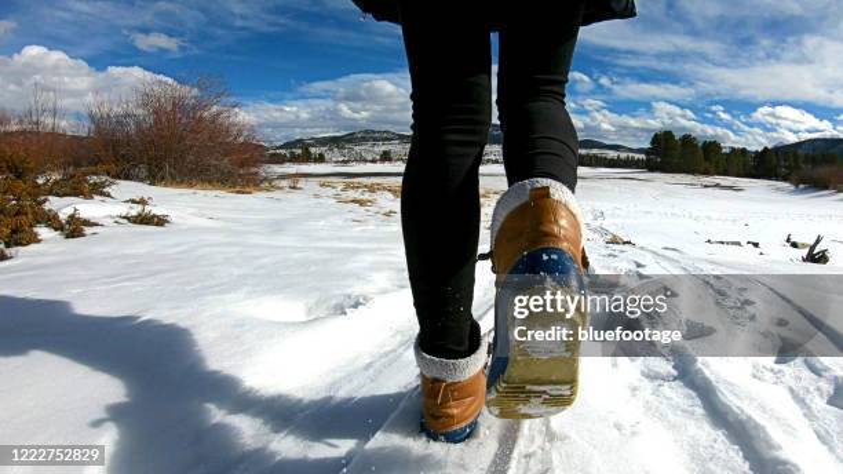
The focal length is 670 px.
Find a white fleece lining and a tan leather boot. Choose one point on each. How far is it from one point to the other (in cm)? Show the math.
White fleece lining: at (524, 196), depth ≈ 86.3 cm
Tan leather boot: at (528, 274), depth ≈ 81.8 cm
Difference across the image ≈ 9.9 cm
Depth difference = 86.3 - 81.8 = 4.5 cm
Total distance = √(difference across the image² + depth difference²) = √(9.9² + 4.5²) = 10.9 cm
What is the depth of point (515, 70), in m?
0.973
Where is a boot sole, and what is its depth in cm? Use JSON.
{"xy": [536, 365], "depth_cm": 82.0}
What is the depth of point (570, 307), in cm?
80.7
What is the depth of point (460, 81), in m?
0.898
